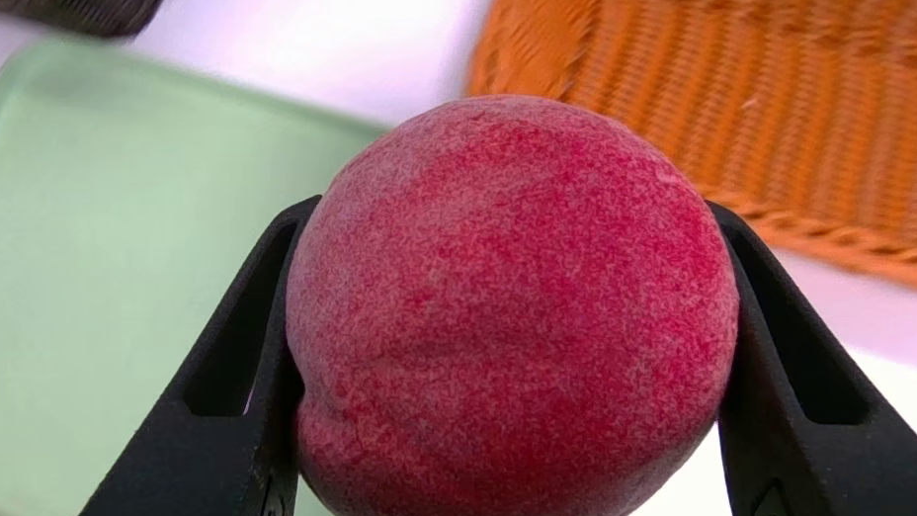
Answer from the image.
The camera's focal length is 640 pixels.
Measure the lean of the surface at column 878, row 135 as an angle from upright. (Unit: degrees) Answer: ~89 degrees
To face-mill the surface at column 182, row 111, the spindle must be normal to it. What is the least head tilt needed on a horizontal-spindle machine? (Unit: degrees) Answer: ~88 degrees
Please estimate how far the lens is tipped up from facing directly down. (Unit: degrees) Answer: ~17 degrees
